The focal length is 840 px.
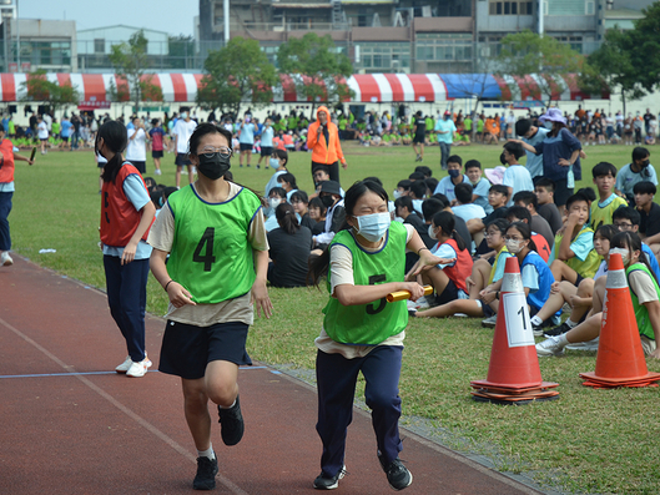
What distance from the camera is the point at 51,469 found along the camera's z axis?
480 centimetres

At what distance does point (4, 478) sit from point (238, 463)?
4.28 ft

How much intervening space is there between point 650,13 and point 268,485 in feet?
171

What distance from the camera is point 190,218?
14.6 feet

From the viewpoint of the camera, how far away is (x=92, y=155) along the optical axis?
4187 cm

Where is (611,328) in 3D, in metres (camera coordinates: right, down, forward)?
(2.12, 0.61, 6.35)

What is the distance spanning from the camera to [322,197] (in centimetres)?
1234

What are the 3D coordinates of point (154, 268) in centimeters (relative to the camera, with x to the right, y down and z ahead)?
(-94, 11, 448)

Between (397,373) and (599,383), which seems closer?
(397,373)

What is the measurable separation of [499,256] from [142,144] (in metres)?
14.4

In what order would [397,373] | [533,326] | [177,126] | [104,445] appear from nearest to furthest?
[397,373] → [104,445] → [533,326] → [177,126]

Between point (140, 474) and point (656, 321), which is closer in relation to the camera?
point (140, 474)

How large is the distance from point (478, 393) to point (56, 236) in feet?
38.3

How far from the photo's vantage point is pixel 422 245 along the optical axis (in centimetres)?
454

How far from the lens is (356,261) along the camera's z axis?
4.35 meters

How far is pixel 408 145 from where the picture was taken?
4978 centimetres

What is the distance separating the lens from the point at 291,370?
7.12m

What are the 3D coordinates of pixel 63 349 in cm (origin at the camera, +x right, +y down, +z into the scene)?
(-250, 96, 789)

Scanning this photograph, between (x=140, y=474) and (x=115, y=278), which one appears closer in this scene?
(x=140, y=474)

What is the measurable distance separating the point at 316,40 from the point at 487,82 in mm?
14604

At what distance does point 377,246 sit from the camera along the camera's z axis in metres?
4.40

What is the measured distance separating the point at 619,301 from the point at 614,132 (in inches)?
1969

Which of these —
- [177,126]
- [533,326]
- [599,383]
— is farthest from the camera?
[177,126]
